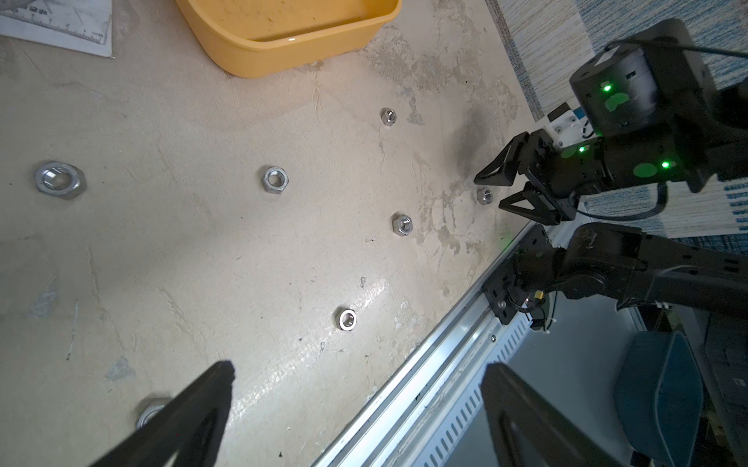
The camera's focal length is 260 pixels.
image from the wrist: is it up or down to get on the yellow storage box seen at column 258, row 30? Needs to go up.
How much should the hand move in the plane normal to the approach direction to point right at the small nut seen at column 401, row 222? The alignment correction needed for the small nut seen at column 401, row 222 in the tool frame is 5.0 cm right and 6.3 cm down.
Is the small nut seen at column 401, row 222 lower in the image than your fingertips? No.
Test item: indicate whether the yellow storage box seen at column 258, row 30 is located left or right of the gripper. For the yellow storage box seen at column 258, row 30, it's left.
